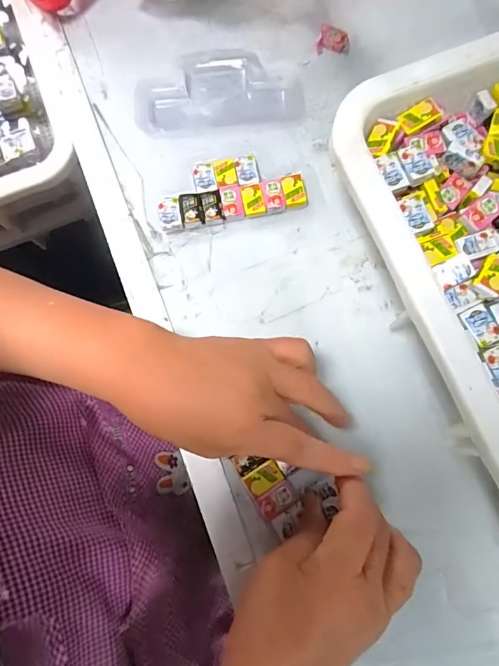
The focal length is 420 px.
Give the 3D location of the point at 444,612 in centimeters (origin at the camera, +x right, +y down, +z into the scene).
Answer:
(12.8, 18.3, 27.5)

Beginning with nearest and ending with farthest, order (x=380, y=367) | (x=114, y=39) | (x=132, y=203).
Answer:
(x=380, y=367) < (x=132, y=203) < (x=114, y=39)

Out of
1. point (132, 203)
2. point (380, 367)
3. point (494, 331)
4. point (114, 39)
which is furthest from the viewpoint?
point (114, 39)

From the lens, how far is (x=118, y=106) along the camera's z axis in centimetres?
36.5

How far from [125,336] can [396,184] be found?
0.656 ft

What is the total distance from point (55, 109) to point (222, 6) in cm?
17.8

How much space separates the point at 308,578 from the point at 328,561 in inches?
0.51

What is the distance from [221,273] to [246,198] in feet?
0.207

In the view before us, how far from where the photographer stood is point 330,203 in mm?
337

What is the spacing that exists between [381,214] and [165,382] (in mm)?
169

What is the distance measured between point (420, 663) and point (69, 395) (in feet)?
1.013

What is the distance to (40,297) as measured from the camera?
271mm

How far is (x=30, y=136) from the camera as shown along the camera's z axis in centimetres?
42.7

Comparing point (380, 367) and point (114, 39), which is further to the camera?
point (114, 39)

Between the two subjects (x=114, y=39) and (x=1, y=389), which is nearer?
(x=1, y=389)

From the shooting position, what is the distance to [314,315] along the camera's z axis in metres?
0.321

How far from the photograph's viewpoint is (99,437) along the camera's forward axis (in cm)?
33.0

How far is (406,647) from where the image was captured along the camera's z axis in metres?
0.272

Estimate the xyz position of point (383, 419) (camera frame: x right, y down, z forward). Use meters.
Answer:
(0.097, 0.063, 0.307)

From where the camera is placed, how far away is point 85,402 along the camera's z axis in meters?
0.341

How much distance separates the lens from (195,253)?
1.105 ft

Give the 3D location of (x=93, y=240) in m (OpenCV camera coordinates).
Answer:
(-0.229, -0.136, 0.617)

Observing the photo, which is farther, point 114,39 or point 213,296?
point 114,39
